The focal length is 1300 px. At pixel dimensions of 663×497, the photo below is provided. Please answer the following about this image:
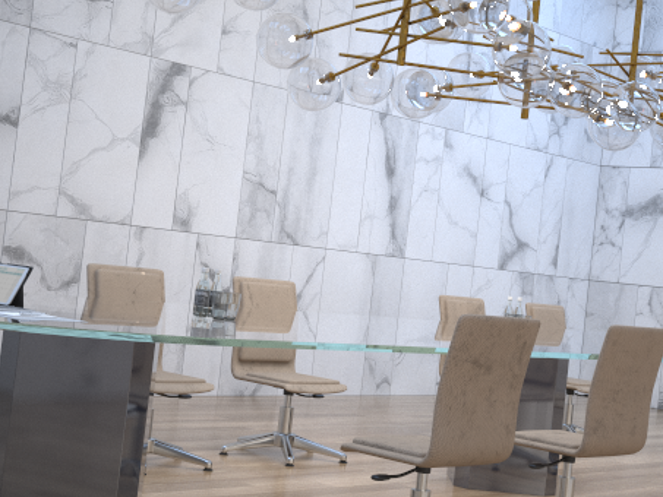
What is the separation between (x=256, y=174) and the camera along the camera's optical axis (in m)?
10.5

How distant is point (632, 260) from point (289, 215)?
4.49 meters

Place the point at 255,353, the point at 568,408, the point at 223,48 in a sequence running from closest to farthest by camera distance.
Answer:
the point at 255,353 < the point at 568,408 < the point at 223,48

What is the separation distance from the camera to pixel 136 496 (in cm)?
508

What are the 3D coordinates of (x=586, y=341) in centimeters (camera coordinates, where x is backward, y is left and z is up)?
(-744, -148, -54)

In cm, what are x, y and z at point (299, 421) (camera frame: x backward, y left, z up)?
(-921, 22, -122)

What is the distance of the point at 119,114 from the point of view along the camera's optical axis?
953 cm

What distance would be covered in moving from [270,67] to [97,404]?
5.87 metres

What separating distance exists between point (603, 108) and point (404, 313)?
5412 mm

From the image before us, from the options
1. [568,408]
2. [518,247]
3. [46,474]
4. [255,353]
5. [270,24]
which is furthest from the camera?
[518,247]

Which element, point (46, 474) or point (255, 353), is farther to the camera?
point (255, 353)

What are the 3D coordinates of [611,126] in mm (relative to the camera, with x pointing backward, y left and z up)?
(-6592, -1442, 631)

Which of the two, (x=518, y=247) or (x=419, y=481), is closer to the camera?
(x=419, y=481)

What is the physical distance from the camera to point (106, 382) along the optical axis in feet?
16.4

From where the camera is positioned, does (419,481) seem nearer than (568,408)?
Yes

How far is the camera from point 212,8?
1005cm

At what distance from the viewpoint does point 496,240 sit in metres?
12.7

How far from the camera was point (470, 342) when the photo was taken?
188 inches

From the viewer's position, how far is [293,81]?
6.79 m

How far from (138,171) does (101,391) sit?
4837 millimetres

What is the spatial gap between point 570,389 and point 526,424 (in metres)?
2.59

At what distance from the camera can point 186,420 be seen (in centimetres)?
872

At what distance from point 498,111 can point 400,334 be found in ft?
22.7
